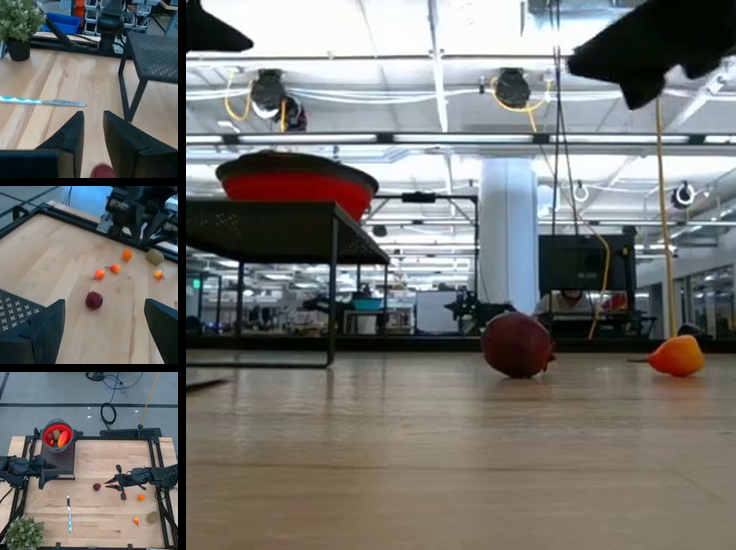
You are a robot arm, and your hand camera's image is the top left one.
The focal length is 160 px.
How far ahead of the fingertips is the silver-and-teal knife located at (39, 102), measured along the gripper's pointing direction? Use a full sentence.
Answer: The fingertips would come level with the silver-and-teal knife located at (39, 102) after a forward move of 0.270 metres.
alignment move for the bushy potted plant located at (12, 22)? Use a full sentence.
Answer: In the plane perpendicular to the gripper's axis, the tool must move to align with the bushy potted plant located at (12, 22) by 0.182 metres to the left and 0.075 metres up.
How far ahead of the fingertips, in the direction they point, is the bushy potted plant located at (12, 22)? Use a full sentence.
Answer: In the pointing direction, the distance still to close between the jaws and the bushy potted plant located at (12, 22) is 0.359 metres.
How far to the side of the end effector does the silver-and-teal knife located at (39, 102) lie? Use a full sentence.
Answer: Laterally, the silver-and-teal knife located at (39, 102) lies away from the gripper tips by 0.105 metres to the left.
